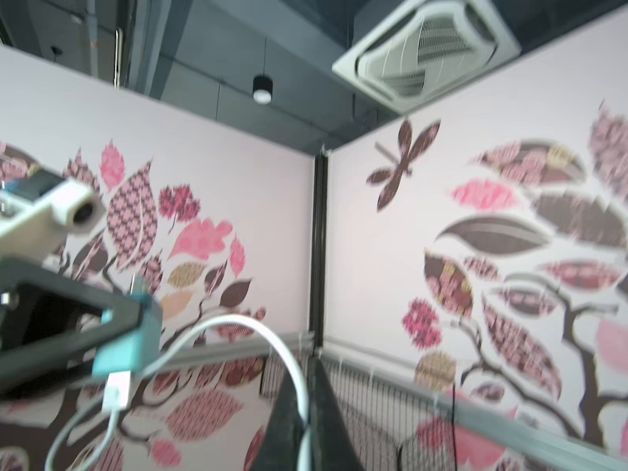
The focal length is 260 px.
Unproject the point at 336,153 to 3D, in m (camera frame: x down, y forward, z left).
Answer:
(-0.231, 0.778, -0.065)

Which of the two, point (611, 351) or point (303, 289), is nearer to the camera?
point (611, 351)

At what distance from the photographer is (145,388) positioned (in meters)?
0.51

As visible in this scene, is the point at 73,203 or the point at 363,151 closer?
the point at 73,203

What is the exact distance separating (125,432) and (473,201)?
74.2 centimetres

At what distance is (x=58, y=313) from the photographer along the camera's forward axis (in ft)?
0.62

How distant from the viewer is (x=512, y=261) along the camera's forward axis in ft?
1.41

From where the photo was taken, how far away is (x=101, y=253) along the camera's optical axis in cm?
47.9

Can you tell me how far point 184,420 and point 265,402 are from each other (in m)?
0.19

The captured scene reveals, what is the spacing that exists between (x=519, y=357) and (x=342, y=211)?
0.46 metres

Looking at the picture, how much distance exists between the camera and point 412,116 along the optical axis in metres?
0.59

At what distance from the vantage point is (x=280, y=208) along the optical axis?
0.72 meters

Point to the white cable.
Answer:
(236, 319)

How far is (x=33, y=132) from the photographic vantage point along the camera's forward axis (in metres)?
0.43

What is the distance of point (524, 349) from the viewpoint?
41.1cm

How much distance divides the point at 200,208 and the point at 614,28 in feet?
2.40

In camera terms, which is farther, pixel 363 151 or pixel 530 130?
pixel 363 151

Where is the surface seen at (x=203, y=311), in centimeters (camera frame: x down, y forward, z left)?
(15.5, 58.2, 24.5)
